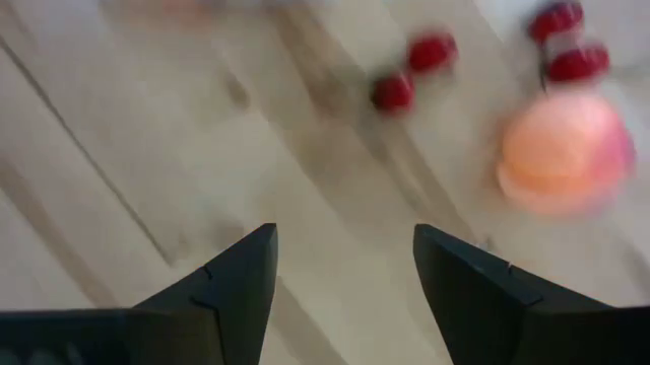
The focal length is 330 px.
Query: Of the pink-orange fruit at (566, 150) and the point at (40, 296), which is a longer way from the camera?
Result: The point at (40, 296).
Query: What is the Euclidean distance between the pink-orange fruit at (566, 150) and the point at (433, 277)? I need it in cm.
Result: Approximately 10.5cm.
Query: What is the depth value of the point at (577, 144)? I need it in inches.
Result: Approximately 5.8in.
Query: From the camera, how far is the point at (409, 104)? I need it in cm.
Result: Approximately 16.8cm.
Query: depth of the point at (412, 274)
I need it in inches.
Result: Approximately 7.4in.
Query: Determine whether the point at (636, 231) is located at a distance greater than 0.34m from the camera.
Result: No.
